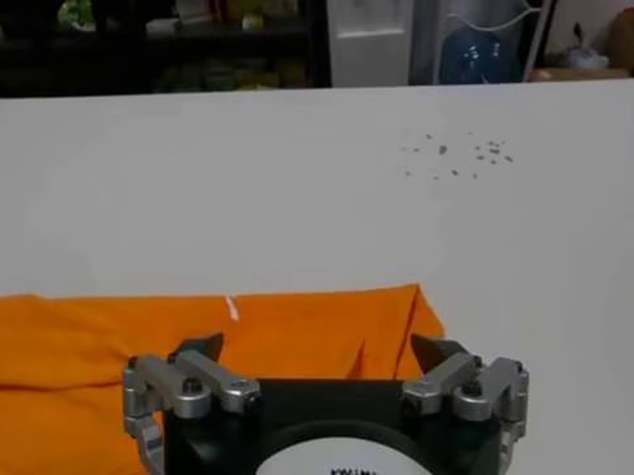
The distance between the lens and the cloth @ <306, 329> is thirty-five centimetres.
Of the point at <76, 34> and the point at <147, 285>, the one sitting further away is the point at <76, 34>.
Relative to the camera, the point at <595, 190> is deeper than the point at <313, 322> by eight centimetres.
In the comparison between the point at <266, 356> and the point at <149, 272>, the closer to the camera is the point at <266, 356>.
From the lens, the point at <421, 141> is about fifty-one centimetres away.
